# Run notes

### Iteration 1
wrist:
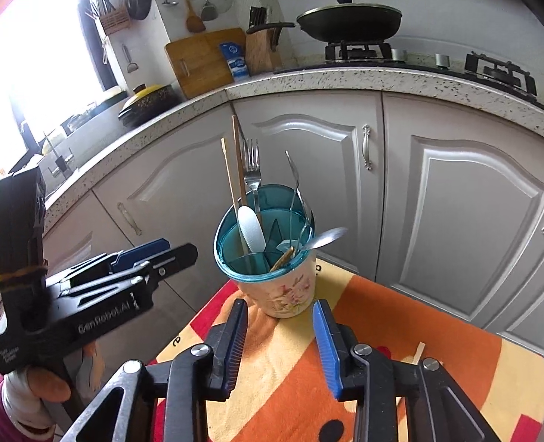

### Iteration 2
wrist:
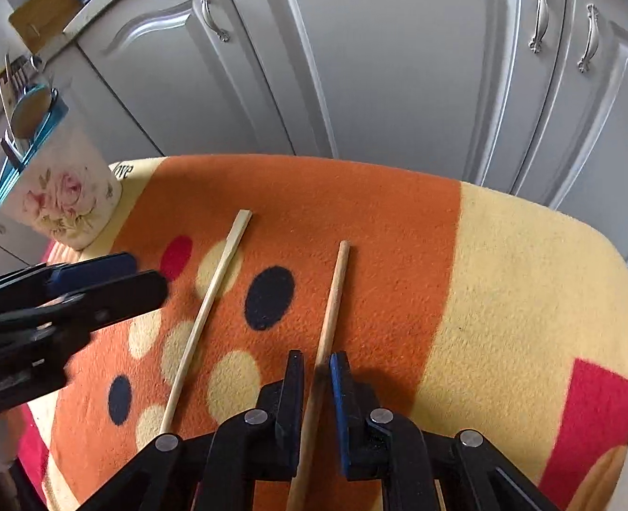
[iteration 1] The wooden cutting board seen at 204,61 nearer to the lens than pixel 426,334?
no

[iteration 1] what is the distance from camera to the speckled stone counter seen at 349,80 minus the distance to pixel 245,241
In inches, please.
About 3.4 inches further away.

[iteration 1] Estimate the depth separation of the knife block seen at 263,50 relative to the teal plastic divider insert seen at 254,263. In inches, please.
19.0 inches behind.

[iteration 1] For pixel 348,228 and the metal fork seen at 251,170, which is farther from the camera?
Farther: pixel 348,228

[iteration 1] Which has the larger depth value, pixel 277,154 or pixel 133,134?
Pixel 277,154 is further away.

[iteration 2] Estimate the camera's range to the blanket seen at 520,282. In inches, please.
Maybe 5.0 inches.

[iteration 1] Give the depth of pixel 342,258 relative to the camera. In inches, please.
Roughly 30.9 inches.

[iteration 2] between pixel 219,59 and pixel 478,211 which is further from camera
Farther: pixel 219,59

